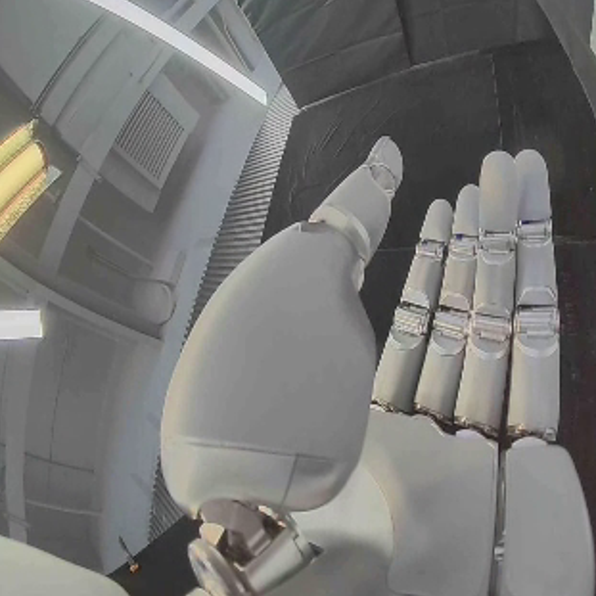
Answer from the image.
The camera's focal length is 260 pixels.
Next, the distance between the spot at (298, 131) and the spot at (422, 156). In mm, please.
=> 752 mm
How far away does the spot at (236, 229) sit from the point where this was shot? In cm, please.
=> 128.1 cm
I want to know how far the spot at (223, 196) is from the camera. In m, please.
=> 1.633 m
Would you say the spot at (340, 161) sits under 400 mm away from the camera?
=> No
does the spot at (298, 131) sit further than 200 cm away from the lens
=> No
